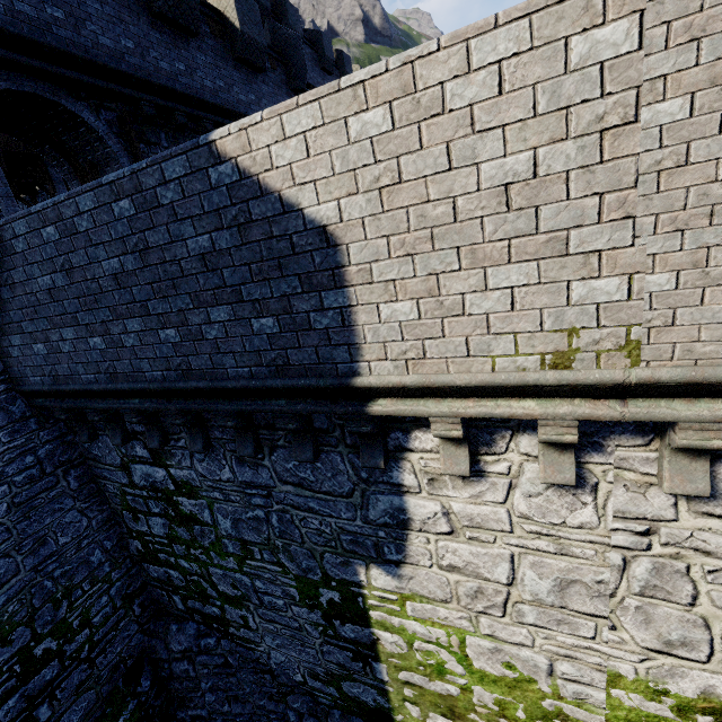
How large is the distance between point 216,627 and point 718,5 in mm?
11236

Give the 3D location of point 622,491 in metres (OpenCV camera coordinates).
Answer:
(2.59, 1.29, 3.58)

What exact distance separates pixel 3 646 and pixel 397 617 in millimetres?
6915

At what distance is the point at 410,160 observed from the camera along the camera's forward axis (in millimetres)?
2795

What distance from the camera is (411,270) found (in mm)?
3092

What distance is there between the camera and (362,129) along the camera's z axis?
284cm

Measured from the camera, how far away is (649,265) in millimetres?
2467

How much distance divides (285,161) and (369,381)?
213 cm

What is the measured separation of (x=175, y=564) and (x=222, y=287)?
6867 millimetres

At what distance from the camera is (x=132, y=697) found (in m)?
7.94

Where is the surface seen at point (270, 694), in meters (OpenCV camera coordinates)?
(-2.01, 7.37, 7.98)

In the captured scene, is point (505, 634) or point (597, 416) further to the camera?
point (505, 634)

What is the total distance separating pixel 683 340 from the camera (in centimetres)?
254

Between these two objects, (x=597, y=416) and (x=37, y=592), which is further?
(x=37, y=592)

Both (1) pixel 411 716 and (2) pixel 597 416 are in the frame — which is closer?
(2) pixel 597 416

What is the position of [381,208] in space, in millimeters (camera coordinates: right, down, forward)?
(173, -1270, 3000)

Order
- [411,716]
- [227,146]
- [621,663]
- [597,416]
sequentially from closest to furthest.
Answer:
[597,416], [227,146], [621,663], [411,716]

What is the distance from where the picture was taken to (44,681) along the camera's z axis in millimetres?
6793

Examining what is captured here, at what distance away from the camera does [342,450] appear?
4.78 metres

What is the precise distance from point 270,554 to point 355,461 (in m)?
2.93

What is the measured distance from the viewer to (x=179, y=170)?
11.9ft

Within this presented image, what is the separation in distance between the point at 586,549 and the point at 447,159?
4.20 m

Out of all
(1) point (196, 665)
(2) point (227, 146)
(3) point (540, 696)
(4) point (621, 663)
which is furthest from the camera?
(1) point (196, 665)
